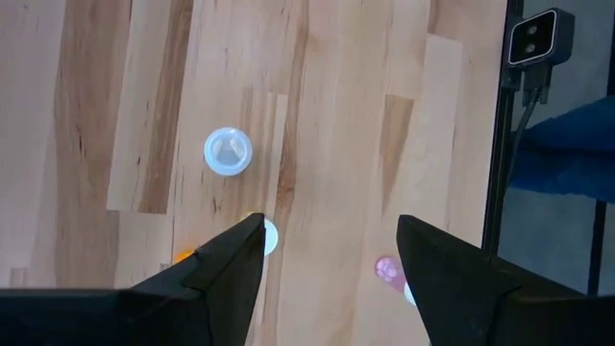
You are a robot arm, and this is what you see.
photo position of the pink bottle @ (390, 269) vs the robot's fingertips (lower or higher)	Lower.
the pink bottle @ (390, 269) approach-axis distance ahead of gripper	15.4 cm.
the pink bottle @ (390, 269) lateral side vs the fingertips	Right.
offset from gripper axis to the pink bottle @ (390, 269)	Right by 6.7 cm / down by 13.1 cm.
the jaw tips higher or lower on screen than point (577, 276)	Higher.
